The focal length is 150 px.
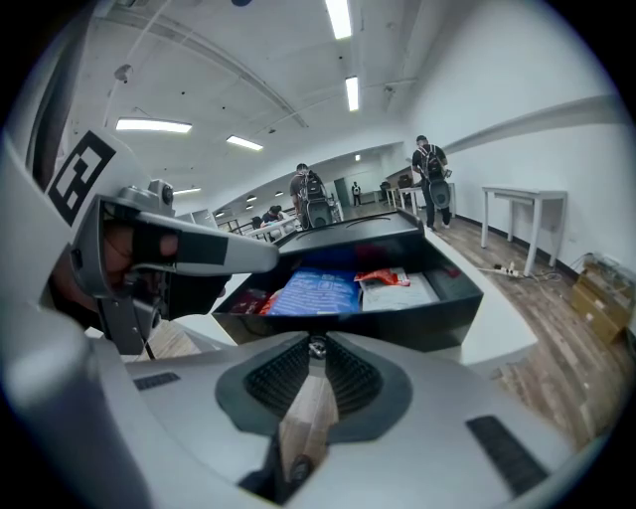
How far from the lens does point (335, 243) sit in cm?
20.6

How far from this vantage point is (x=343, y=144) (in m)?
3.693

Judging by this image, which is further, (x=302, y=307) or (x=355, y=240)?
(x=355, y=240)

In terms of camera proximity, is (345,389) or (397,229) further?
(397,229)

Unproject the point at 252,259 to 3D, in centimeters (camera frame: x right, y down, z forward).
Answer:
(-4.8, 0.1, 10.4)

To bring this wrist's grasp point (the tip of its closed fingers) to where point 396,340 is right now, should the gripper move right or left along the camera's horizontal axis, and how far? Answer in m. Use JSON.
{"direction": "right", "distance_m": 0.071}

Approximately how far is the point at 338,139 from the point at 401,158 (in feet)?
6.697

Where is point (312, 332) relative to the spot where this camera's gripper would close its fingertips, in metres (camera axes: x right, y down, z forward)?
(0.001, 0.011, 0.016)

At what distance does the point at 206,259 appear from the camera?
81 mm

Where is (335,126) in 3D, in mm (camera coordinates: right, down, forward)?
(444, -3712, 3430)

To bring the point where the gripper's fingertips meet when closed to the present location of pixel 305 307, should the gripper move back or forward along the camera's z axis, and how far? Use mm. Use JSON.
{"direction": "forward", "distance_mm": 56}

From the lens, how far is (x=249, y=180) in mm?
4444

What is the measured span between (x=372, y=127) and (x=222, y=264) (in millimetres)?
5128

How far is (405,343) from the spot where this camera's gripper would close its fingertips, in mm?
83

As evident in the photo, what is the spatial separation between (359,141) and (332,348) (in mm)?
4992

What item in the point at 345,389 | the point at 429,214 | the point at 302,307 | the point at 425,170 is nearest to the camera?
the point at 345,389

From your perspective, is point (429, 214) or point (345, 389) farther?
point (429, 214)

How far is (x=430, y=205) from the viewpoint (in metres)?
2.096

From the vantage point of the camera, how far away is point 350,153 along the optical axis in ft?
12.614

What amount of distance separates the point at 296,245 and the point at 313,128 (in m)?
4.914

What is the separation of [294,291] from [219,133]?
449.9 cm

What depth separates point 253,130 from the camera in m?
3.023

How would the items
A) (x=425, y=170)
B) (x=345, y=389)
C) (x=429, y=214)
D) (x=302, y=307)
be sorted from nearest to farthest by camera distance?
(x=345, y=389) → (x=302, y=307) → (x=425, y=170) → (x=429, y=214)

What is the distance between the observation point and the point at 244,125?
8.772ft

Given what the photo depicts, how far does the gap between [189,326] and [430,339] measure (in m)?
0.378

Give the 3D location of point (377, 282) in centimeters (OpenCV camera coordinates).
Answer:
(7.1, 3.0, 17.9)

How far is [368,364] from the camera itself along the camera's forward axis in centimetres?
6.2
